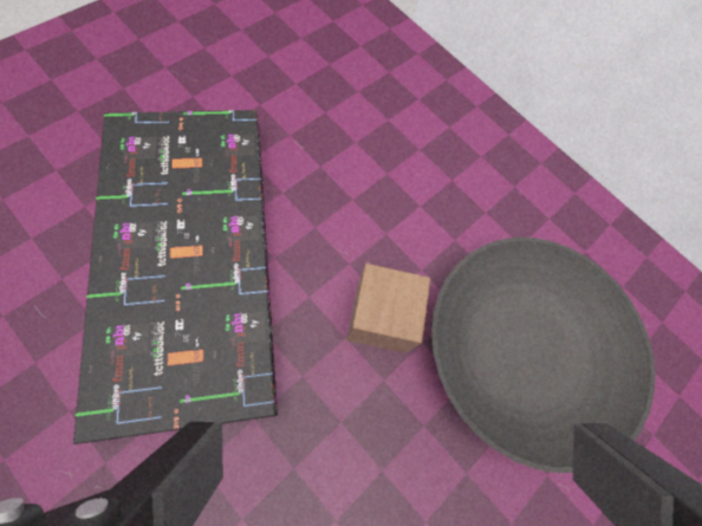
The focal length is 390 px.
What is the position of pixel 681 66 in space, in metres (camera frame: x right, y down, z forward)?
(0.403, -0.239, 0.478)

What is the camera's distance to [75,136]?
30.5 cm

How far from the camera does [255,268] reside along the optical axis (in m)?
0.26

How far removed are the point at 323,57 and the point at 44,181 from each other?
243 millimetres

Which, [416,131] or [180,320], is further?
[416,131]

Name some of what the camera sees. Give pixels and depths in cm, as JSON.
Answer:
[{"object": "box", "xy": [176, 278], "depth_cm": 24.9}, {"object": "cube", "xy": [389, 309], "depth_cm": 23.7}, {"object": "bowl", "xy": [540, 350], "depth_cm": 27.6}]

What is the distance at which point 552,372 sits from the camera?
0.891 feet

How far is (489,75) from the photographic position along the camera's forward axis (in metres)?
0.69

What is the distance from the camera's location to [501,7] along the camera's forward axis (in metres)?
0.60

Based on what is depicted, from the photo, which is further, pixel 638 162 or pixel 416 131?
pixel 638 162

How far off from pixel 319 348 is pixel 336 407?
3.9cm

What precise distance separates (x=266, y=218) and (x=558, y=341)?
231 millimetres

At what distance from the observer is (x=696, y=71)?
1.539 feet

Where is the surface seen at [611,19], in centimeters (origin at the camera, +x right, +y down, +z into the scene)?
(33.3, -31.1, 50.4)

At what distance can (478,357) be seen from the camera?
10.63 inches

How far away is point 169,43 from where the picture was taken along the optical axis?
34.7 cm

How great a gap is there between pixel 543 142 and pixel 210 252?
296 millimetres
